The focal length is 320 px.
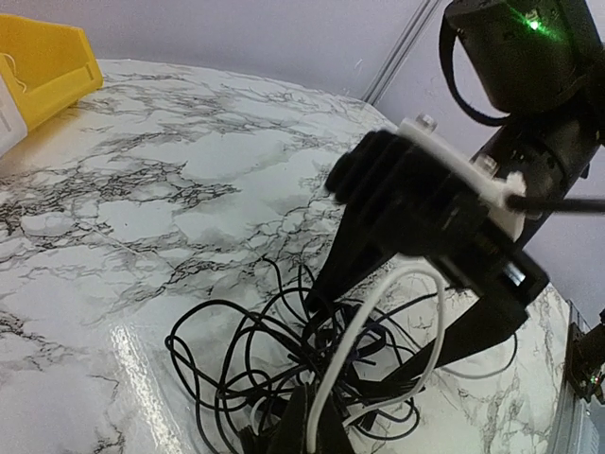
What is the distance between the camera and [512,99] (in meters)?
0.122

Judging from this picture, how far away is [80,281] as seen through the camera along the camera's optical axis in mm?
153

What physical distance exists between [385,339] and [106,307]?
0.189 metres

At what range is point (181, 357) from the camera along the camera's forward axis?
0.509ft

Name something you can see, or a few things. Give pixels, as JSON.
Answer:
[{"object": "cables", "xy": [246, 355]}, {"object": "white strand", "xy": [356, 327]}]

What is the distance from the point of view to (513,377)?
26.5 cm

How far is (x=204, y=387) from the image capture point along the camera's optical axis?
14.9cm

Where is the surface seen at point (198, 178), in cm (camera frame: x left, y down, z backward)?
(9.6, -4.8, -26.6)

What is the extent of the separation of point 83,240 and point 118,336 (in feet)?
0.234

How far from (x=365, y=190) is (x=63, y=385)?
161 mm

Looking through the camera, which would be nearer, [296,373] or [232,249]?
[296,373]

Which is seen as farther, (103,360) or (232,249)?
(232,249)

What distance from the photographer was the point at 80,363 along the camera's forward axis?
0.124 meters

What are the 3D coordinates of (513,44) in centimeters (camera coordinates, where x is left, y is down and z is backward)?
(-8.8, -8.1, -10.1)

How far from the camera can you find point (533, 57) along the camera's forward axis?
0.100 m

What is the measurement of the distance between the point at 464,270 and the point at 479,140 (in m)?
0.660

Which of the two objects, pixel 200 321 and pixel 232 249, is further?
pixel 232 249

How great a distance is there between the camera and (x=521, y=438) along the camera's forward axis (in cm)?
20.8
